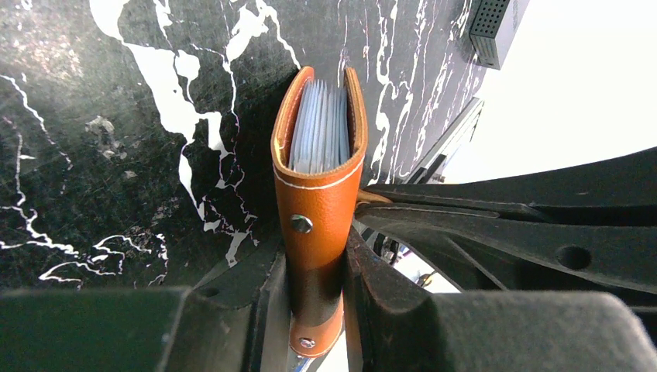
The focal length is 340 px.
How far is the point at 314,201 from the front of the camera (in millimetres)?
85

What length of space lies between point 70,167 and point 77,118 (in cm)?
1.2

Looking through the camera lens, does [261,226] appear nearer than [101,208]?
No

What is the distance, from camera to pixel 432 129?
37.4cm

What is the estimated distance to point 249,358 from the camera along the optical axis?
61 millimetres

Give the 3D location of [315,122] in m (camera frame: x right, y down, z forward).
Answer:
(-0.002, -0.021, 0.104)

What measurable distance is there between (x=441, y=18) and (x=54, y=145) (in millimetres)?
266

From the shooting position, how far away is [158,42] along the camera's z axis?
0.084 metres

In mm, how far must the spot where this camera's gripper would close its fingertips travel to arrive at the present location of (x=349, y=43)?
89

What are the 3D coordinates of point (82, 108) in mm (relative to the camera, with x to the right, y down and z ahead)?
(-55, -18, 75)

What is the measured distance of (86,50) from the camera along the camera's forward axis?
71 mm

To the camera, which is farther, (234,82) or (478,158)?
(478,158)

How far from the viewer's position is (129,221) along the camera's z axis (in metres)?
0.097

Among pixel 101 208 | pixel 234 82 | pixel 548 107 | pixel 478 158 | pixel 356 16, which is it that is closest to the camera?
pixel 101 208

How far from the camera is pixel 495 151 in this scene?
2.048 feet

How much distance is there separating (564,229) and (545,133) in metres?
0.537

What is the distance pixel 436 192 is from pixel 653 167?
0.227 feet

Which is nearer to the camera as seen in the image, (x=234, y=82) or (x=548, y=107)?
(x=234, y=82)

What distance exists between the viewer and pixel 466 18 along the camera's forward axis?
0.310m

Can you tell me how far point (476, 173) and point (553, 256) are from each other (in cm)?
60.9

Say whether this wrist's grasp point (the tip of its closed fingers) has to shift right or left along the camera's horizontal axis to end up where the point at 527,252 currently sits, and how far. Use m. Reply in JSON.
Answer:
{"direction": "right", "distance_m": 0.075}

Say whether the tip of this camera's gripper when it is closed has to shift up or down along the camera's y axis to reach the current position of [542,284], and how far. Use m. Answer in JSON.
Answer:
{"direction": "down", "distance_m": 0.022}

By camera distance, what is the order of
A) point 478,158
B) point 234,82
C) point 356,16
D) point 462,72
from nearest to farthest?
point 234,82, point 356,16, point 462,72, point 478,158

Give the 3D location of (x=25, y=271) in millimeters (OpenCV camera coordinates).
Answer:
(-70, 20, 78)

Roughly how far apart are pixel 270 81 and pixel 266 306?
84 mm

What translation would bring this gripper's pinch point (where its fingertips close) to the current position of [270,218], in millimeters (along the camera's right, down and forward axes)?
(-22, -4, 12)

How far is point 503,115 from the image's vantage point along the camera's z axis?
57.9 cm
